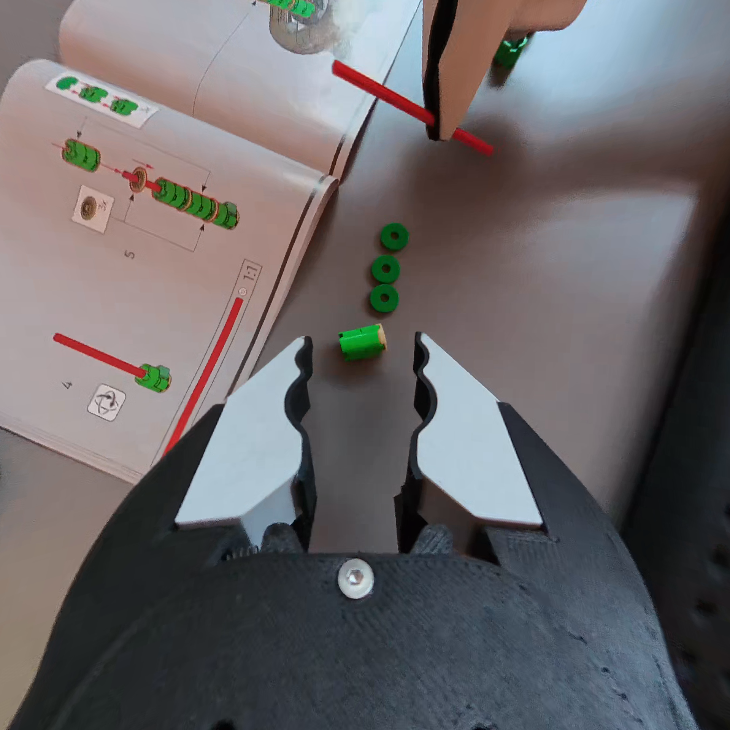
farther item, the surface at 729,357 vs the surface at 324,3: surface at 324,3
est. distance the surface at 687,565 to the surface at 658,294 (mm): 137
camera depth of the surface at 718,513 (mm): 141
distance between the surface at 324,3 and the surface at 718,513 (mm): 348
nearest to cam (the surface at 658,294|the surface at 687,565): surface at 687,565
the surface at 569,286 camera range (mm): 174
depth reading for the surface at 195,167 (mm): 164
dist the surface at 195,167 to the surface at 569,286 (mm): 216
